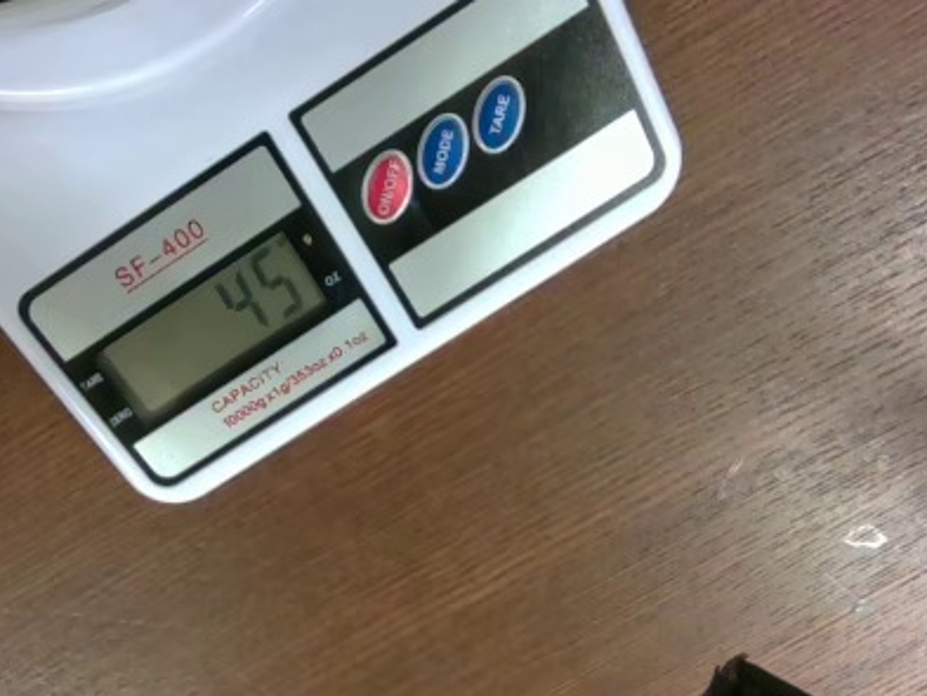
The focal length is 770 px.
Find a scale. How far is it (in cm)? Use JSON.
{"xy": [239, 189], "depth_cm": 16.7}
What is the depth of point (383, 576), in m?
0.21
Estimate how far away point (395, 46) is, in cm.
16.1
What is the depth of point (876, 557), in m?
0.22
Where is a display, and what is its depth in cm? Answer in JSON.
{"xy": [253, 298], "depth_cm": 17.6}
